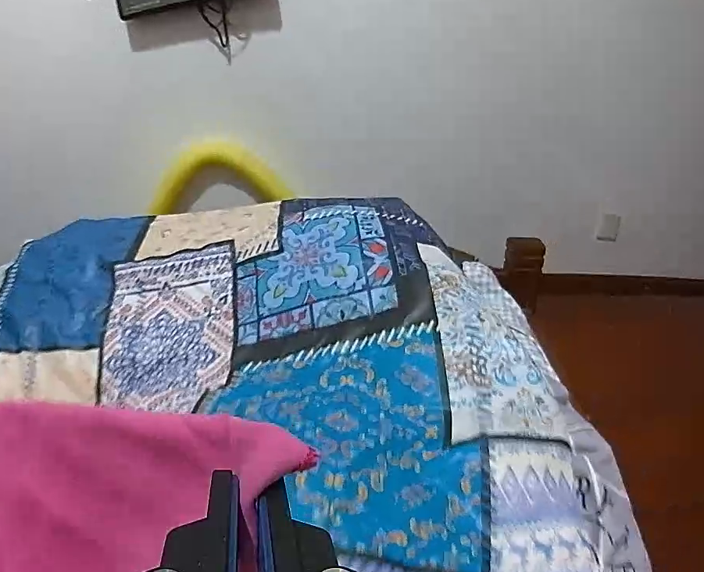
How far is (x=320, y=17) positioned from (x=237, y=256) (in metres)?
0.879

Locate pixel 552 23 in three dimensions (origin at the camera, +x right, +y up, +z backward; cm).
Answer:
(61.8, 77.0, -116.8)

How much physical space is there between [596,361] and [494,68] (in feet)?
2.895

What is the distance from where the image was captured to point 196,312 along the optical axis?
56.8cm

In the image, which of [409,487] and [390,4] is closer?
[409,487]

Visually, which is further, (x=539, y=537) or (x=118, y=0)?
(x=118, y=0)

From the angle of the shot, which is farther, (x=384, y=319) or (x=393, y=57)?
(x=393, y=57)

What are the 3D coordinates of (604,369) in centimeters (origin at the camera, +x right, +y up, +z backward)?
(77.5, -20.9, -130.6)

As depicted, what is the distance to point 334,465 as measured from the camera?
332 mm

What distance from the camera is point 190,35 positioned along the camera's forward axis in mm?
1139

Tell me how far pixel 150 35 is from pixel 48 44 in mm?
316

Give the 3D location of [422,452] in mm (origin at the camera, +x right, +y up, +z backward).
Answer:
(61, -133, -377)

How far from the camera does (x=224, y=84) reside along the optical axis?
4.004 feet

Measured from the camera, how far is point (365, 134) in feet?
4.351

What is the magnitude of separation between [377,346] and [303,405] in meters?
0.107

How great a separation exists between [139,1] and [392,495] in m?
1.254

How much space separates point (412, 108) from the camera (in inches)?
51.02

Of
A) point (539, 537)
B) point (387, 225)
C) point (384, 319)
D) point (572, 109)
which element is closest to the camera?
point (539, 537)

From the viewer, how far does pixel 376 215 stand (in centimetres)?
61.7

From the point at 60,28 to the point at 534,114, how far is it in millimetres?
1373

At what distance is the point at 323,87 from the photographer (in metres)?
1.252

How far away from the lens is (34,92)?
1143 millimetres

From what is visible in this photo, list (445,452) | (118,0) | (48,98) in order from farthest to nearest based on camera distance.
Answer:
(48,98) > (118,0) > (445,452)
